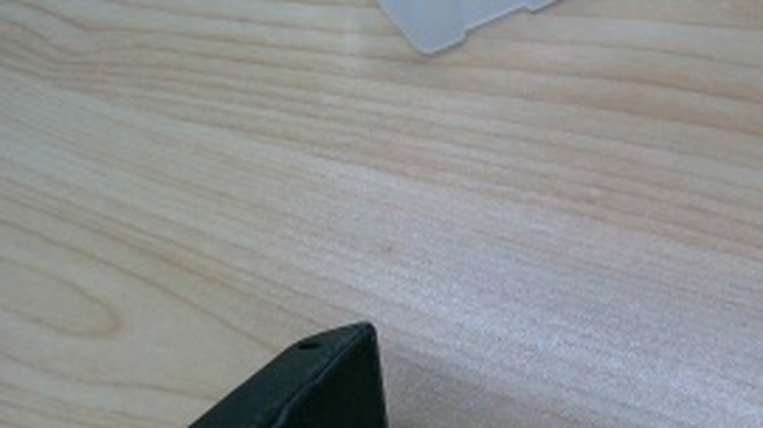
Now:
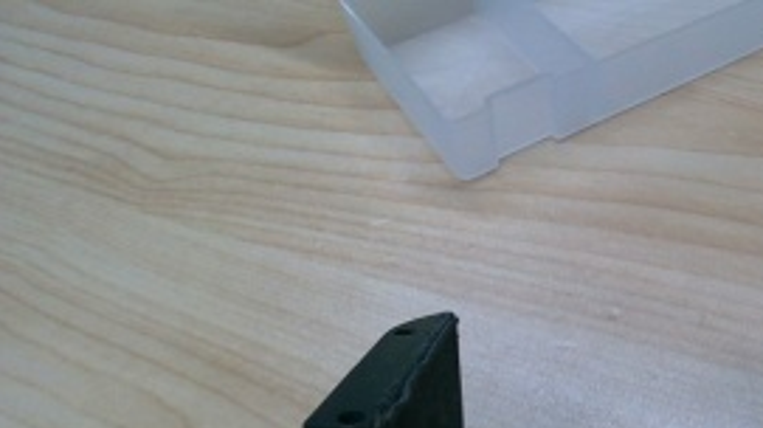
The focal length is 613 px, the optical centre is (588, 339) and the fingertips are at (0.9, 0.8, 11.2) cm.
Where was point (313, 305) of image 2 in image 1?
[256, 188]
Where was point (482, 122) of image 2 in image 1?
out of view
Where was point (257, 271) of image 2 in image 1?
[191, 151]
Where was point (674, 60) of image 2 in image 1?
out of view
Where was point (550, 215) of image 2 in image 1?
[522, 91]
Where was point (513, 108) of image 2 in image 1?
out of view
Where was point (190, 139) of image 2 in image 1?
[111, 8]
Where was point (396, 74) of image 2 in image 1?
out of view
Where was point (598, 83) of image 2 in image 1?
out of view
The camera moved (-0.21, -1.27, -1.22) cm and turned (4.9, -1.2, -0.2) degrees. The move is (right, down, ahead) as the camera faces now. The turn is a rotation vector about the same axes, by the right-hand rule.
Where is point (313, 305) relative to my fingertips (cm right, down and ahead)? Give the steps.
Match in image 1: (256, 188)
Lens distortion: small
Corrected for the turn = (256, 188) rotated by (-4.9, 1.2, 0.2) degrees = (278, 243)
Shift in y = 243 - 305 = -62 px
Pixels from centre = 243 - 339 = -96 px
Depth = (focal length × move down - pixels from centre × move ahead) / shift = (613 × (-1.27) - (-96) × (-1.22)) / (-62) = (-778.51 - 117.12) / (-62) = -895.63 / (-62) = 14.4 cm
Right of the camera = (x - centre x) × depth / focal length = (313 - 588) × 14.4 / 613 = -6.5 cm
Down from the camera = (y - centre y) × depth / focal length = (305 - 339) × 14.4 / 613 = -0.8 cm
Offset = (right, down, depth) - fingertips = (-6.5, -0.8, 14.4) - (0.9, 0.8, 11.2) = (-7.4, -1.6, 3.2) cm
Between the fingers? no
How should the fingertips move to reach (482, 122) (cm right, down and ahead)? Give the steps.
Match in image 1: out of view, so can't triangulate
Depth ≈ 15.3 cm
Right of the camera = (x - centre x) × depth / focal length = (482 - 588) × 15.3 / 613 = -2.6 cm
Down from the camera = (y - centre y) × depth / focal length = (122 - 339) × 15.3 / 613 = -5.4 cm
Offset = (right, down, depth) - fingertips = (-2.6, -5.4, 15.3) - (0.9, 0.8, 11.2) = (-3.5, -6.2, 4.1) cm
Between the fingers? no
